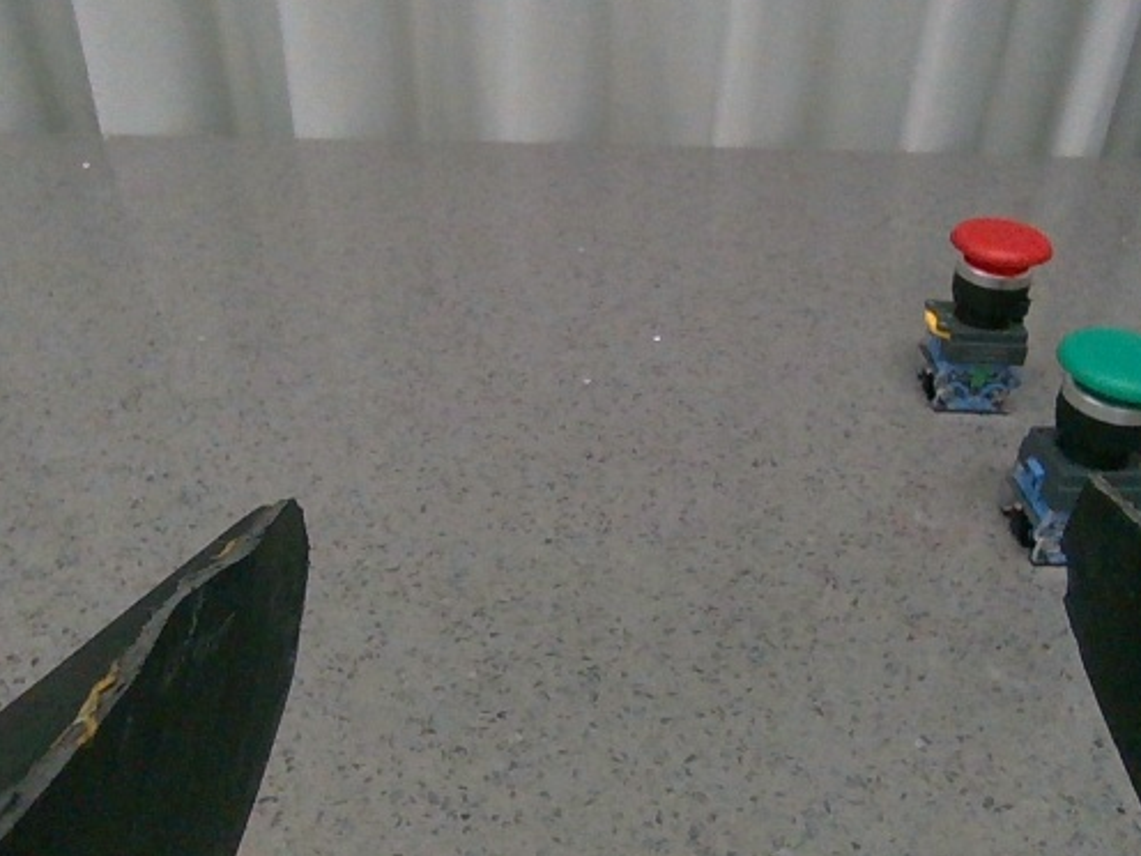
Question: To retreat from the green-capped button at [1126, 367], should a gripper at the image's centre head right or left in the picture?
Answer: left

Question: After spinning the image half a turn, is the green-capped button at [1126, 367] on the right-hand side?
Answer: no

